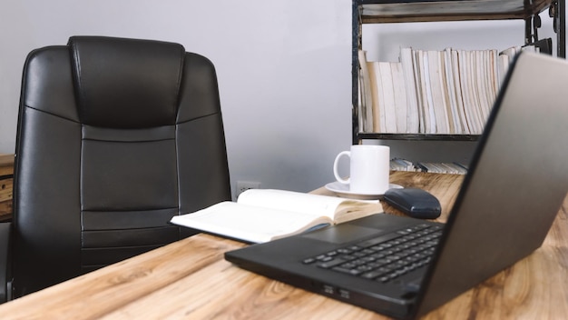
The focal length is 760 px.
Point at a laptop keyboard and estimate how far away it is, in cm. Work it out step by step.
Location: (384, 255)
Edge pixels: (302, 262), (436, 242)
Span in the image = sqrt((436 - 302)^2 + (262 - 242)^2) = 135 px
True span ≈ 19.2 cm
Distance from the camera = focal length * true span / span in the image = 760 * 19.2 / 135 = 108.1 cm
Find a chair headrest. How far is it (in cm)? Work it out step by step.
Location: (126, 81)
Edge pixels: (73, 71), (179, 90)
Span in the image = sqrt((179 - 73)^2 + (90 - 71)^2) = 108 px
True span ≈ 23.9 cm
Distance from the camera = focal length * true span / span in the image = 760 * 23.9 / 108 = 168.2 cm
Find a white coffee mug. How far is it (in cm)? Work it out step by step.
Location: (366, 169)
Edge pixels: (333, 171), (389, 167)
Span in the image = sqrt((389 - 333)^2 + (171 - 167)^2) = 56 px
True span ≈ 11.3 cm
Distance from the camera = focal length * true span / span in the image = 760 * 11.3 / 56 = 153.4 cm
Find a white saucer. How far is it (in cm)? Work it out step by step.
Location: (356, 195)
Edge pixels: (326, 188), (401, 188)
Span in the image = 401 - 326 = 75 px
True span ≈ 15.9 cm
Distance from the camera = focal length * true span / span in the image = 760 * 15.9 / 75 = 161.1 cm
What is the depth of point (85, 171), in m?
1.643
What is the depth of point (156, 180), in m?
1.716
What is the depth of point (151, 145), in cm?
172.8
